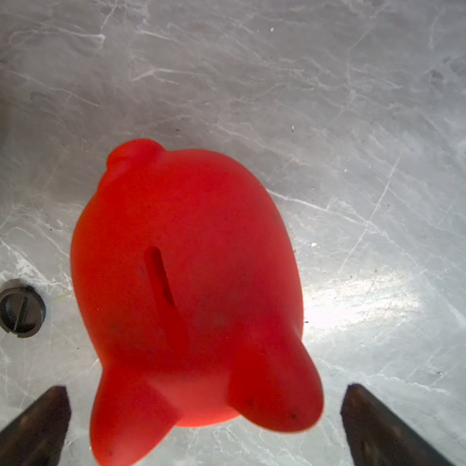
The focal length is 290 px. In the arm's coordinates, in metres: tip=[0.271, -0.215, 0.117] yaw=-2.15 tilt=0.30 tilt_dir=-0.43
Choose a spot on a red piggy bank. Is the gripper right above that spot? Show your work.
Red piggy bank: pixel (187, 287)
Going straight down, the gripper lands at: (208, 397)
Gap right in the picture ≈ -0.006 m
Gap up in the picture ≈ 0.035 m
Picture right, in the arm's axes = (cos(yaw), sin(yaw)) = (cos(-2.15), sin(-2.15)) = (-0.547, -0.837)
Picture up, in the arm's axes = (-sin(yaw), cos(yaw)) = (0.837, -0.547)
Move = gap right · picture right + gap up · picture up = -0.006 · (-0.547, -0.837) + 0.035 · (0.837, -0.547) = (0.033, -0.014) m
New position = tip + move = (0.271, -0.215) + (0.033, -0.014) = (0.304, -0.229) m
Length of the move = √(0.033² + (-0.014)²) = 0.036 m
Lined up (within 0.02 m)? 0.036 ≥ 0.02, so no
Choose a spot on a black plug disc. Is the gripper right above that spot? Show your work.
Black plug disc: pixel (21, 306)
Going straight down, the gripper lands at: (208, 397)
Gap right in the picture ≈ -0.136 m
Gap up in the picture ≈ -0.011 m (measured parallel to the ground, though from here the point appears above the landing spot)
Picture right, in the arm's axes = (cos(yaw), sin(yaw)) = (cos(-2.15), sin(-2.15)) = (-0.547, -0.837)
Picture up, in the arm's axes = (-sin(yaw), cos(yaw)) = (0.837, -0.547)
Move = gap right · picture right + gap up · picture up = -0.136 · (-0.547, -0.837) + (-0.011) · (0.837, -0.547) = (0.065, 0.120) m
New position = tip + move = (0.271, -0.215) + (0.065, 0.120) = (0.336, -0.095) m
Length of the move = √(0.065² + 0.120²) = 0.136 m
Lined up (within 0.02 m)? 0.136 ≥ 0.02, so no
